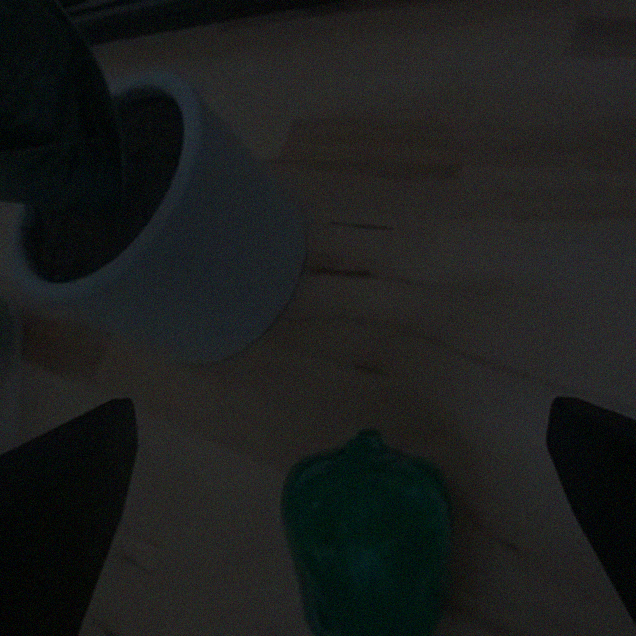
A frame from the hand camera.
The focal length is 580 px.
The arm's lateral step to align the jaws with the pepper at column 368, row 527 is 0.3 inches to the right.
